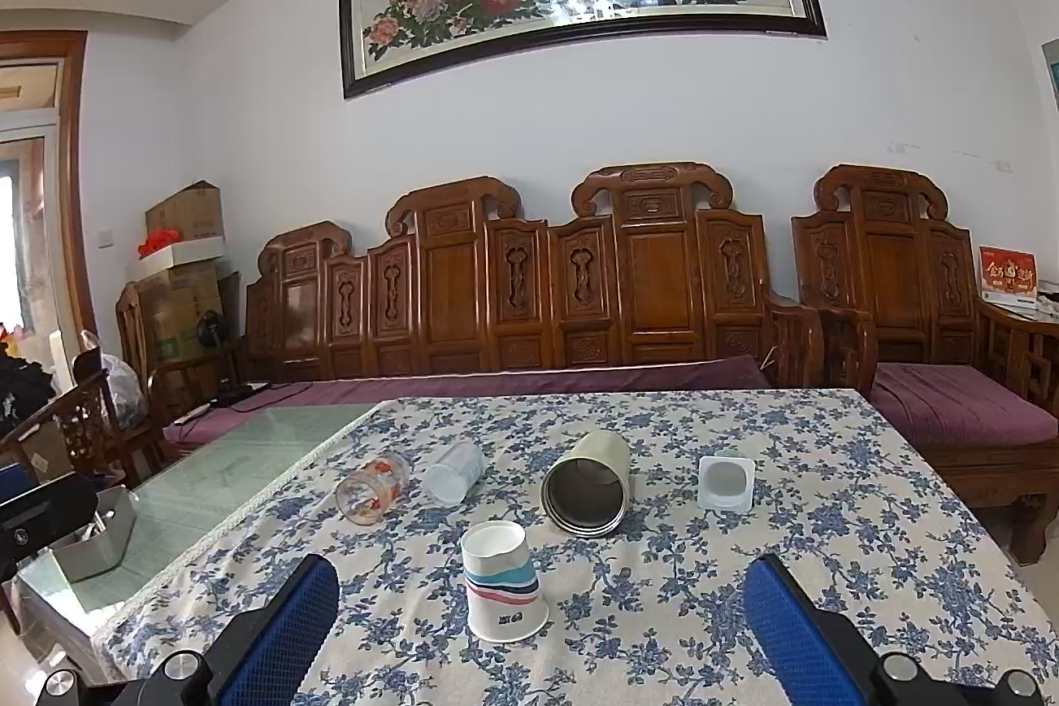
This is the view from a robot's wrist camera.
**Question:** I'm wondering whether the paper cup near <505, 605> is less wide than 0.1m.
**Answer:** Yes

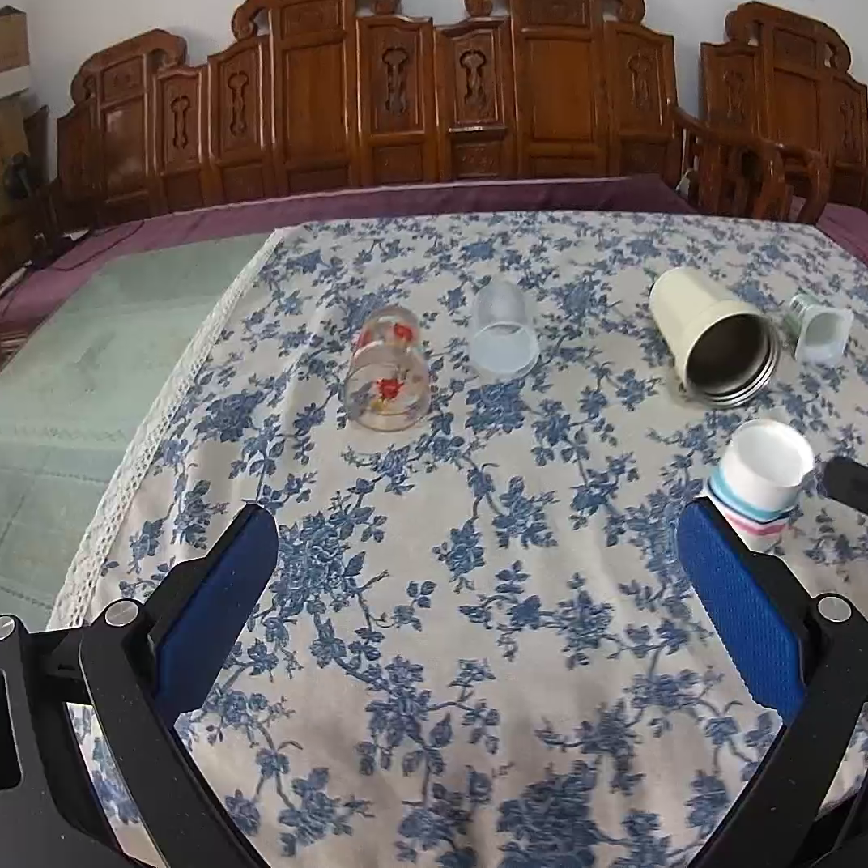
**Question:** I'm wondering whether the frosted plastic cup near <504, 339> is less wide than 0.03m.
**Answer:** No

